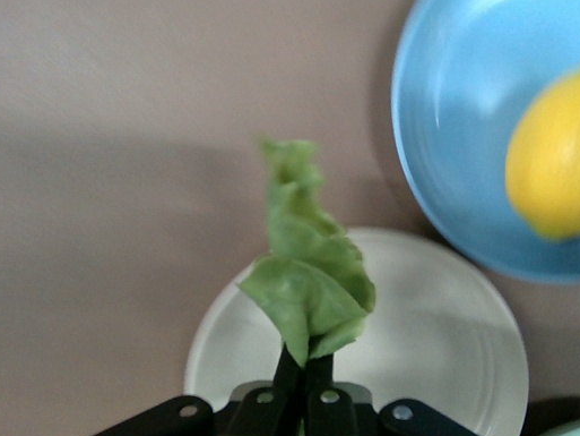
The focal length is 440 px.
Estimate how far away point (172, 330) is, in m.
0.269
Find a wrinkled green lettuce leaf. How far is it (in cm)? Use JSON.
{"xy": [311, 285], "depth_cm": 14.7}
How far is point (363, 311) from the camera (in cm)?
15.2
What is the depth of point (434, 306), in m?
0.267
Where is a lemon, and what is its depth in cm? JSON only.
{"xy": [574, 167], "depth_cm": 20.1}
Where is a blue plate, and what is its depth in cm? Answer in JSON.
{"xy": [514, 11], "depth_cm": 24.4}
